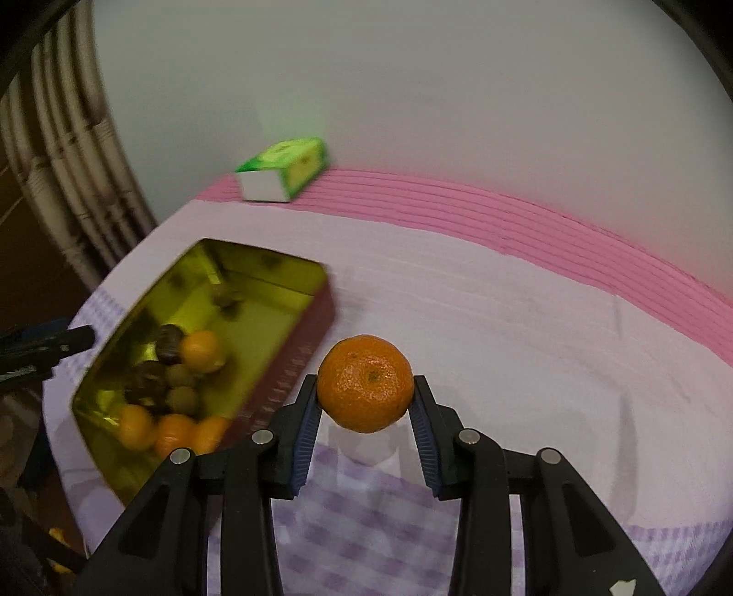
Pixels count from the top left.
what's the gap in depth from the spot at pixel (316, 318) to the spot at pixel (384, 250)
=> Roughly 88 mm.
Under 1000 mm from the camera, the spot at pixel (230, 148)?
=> Yes.
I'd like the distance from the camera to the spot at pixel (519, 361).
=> 197 mm, roughly.
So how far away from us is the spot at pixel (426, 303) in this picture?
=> About 242 mm from the camera.
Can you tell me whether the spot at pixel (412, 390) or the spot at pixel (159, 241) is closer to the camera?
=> The spot at pixel (412, 390) is closer to the camera.
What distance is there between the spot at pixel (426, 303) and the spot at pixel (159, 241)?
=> Roughly 427 mm in a straight line.
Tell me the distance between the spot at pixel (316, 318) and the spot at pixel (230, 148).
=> That's roughly 532 mm.
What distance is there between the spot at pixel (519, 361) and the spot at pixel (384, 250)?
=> My estimate is 173 mm.
